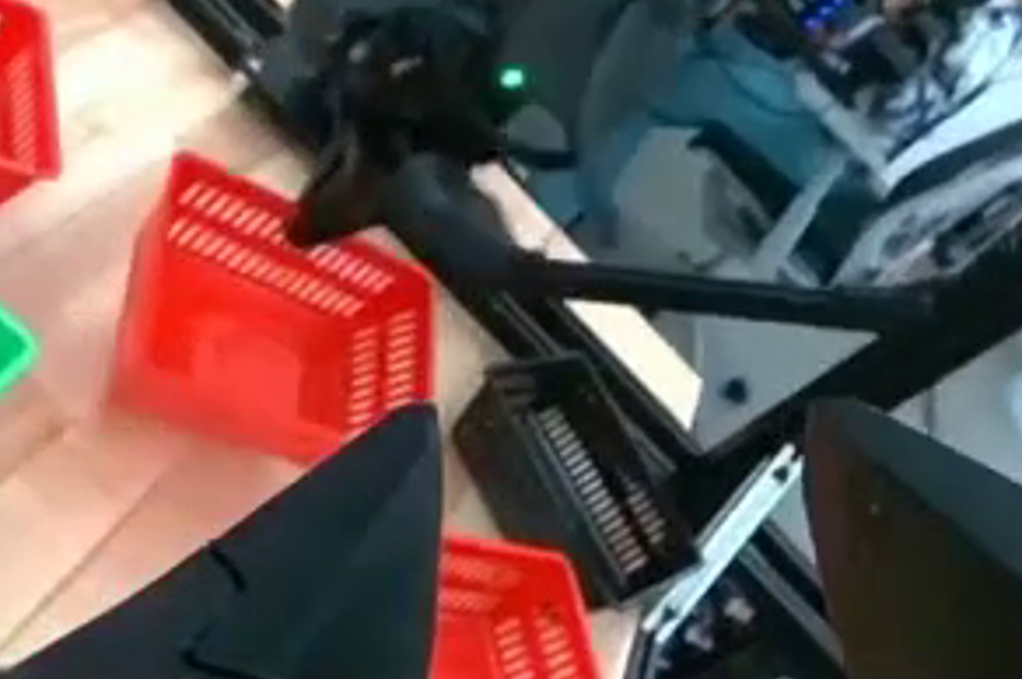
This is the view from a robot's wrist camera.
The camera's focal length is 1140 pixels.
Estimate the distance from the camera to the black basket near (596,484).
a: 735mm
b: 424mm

a

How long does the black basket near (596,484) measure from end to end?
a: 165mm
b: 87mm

a

